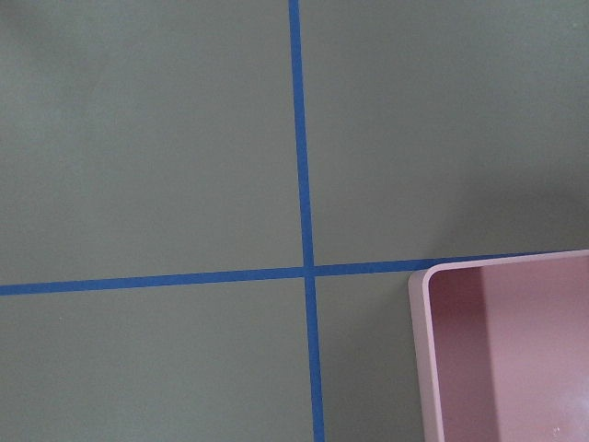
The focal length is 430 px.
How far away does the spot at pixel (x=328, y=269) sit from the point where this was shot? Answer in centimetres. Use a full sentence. Relative to the camera, the spot at pixel (x=328, y=269) sits at a depth of 41.4 centimetres.
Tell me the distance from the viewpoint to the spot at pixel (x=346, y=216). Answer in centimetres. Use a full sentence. The spot at pixel (x=346, y=216) appears at a camera distance of 41.8 centimetres.
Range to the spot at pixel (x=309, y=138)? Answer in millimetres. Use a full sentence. Looking through the camera, the spot at pixel (x=309, y=138) is about 426 millimetres away.
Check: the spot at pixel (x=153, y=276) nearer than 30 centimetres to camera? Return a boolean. False
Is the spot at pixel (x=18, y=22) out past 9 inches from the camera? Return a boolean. True
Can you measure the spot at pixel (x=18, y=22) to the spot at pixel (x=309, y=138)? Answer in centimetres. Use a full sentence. The direct distance between the spot at pixel (x=18, y=22) and the spot at pixel (x=309, y=138) works out to 33.9 centimetres.
